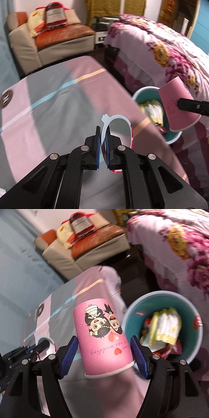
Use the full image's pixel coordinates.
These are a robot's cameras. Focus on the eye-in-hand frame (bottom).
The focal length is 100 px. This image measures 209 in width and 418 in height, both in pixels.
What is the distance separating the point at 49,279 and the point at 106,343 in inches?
41.54

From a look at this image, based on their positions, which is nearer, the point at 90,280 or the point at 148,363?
the point at 148,363

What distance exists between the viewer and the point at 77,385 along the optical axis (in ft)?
0.651

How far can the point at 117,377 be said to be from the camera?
0.172m

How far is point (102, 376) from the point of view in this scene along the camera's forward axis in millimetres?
77

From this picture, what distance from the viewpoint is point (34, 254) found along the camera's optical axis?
2.350 ft

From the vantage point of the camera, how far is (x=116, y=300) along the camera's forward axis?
394 mm

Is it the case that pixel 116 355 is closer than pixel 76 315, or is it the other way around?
pixel 116 355

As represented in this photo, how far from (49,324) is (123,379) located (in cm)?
33.8

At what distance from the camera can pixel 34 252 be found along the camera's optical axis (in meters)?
0.720

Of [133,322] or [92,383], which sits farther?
[133,322]

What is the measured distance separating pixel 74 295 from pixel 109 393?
1.084 feet

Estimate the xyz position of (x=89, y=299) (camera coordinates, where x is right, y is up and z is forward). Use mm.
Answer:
(-46, 44, 305)

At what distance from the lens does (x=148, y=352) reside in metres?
0.079

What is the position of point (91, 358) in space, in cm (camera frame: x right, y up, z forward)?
(-1.3, -4.3, 8.8)

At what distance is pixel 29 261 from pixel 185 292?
1.171 meters

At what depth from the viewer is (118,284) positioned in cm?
54.8

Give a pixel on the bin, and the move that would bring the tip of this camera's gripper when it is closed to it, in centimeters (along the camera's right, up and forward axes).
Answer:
(146,304), offset (13.4, 6.6, 16.8)

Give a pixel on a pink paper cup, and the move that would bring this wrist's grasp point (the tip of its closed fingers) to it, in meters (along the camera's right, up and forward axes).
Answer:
[104, 337], offset (-0.001, 0.012, -0.036)
